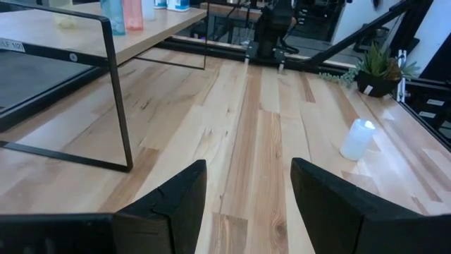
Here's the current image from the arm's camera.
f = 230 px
the pale yellow bottle at pixel [63, 22] vertical offset from gripper line, tool frame - Up: 8.4 centimetres
L/R of the pale yellow bottle at pixel [63, 22] w.r.t. gripper - Left
gripper approach offset of the pale yellow bottle at pixel [63, 22] - 19.8 centimetres
Fingers up or down in cam image for the slim translucent orange bottle at pixel [135, 11] - Up
the slim translucent orange bottle at pixel [135, 11] side relative to gripper (left/right) - Left
the white tag at pixel [11, 43] left/right from fingers - Left: 21.7 centimetres
